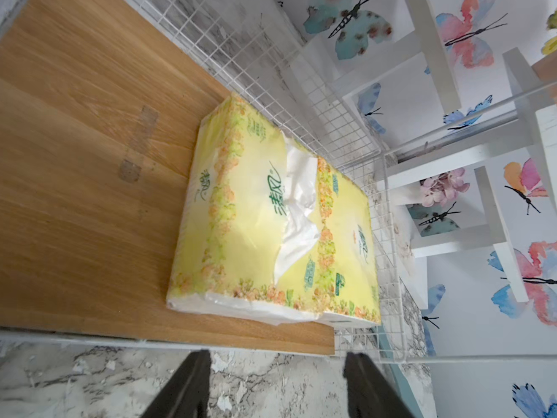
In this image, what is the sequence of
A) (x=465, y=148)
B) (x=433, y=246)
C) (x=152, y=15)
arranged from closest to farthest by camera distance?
(x=152, y=15) → (x=465, y=148) → (x=433, y=246)

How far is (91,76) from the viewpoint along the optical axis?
155mm

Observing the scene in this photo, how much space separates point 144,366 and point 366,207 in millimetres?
220

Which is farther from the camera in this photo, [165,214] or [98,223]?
[165,214]

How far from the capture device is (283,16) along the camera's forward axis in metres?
0.389

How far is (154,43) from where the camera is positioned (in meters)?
0.194

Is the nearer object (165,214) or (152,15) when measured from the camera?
(165,214)

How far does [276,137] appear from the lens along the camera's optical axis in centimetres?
18.9

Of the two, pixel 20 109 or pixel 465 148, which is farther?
pixel 465 148

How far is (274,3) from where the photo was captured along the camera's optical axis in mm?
374

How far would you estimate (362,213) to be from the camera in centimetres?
27.1

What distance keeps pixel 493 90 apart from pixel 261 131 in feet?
1.944

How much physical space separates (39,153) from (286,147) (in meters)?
0.132

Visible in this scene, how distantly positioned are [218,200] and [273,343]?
12.0 cm

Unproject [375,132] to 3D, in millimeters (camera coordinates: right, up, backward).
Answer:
(205, 151, -598)

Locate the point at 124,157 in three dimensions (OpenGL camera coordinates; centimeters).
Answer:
(-8.8, 2.7, -16.0)

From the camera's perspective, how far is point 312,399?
0.834ft

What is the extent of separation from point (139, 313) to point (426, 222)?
2.156ft

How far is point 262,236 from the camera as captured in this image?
154mm

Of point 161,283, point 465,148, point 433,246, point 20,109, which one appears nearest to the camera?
point 20,109

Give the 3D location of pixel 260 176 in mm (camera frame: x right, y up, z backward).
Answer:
(-10, 18, -167)

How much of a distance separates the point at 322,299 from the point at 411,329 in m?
0.382

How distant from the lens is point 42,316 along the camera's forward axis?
0.387ft
